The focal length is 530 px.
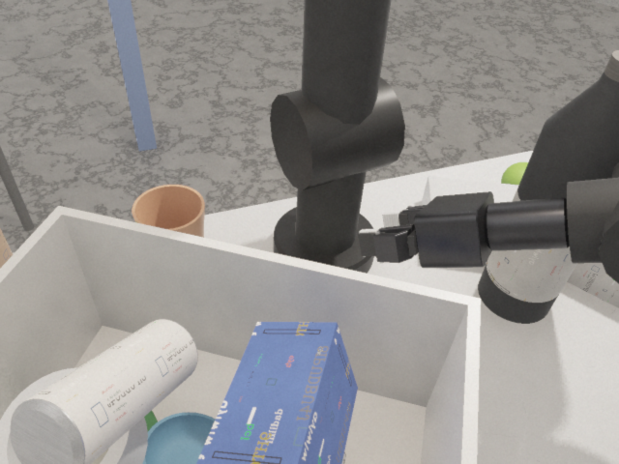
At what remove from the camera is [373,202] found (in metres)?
0.78

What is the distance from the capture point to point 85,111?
2.01m

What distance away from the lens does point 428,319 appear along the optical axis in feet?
1.48

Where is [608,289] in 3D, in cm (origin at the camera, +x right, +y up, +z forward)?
(36.5, -7.0, 64.8)

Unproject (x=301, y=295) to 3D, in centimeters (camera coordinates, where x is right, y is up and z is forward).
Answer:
(-0.7, -5.6, 47.0)

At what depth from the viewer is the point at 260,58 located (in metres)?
2.40

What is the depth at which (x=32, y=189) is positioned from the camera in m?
1.67

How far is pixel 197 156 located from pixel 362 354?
1458mm

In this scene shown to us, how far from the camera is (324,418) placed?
1.173 ft

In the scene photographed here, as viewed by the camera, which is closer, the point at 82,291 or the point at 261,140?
the point at 82,291

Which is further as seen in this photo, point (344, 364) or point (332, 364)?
point (344, 364)

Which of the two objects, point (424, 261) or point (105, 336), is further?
point (105, 336)

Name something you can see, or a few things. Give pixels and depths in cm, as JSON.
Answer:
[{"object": "can", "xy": [103, 396], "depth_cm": 32.2}]

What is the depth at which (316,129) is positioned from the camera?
0.51 meters

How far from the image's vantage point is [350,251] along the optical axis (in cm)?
65.1

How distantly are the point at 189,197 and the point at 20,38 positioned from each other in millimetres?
2319

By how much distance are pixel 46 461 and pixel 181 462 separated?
16.0 centimetres

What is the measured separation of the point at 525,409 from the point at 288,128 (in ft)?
1.24
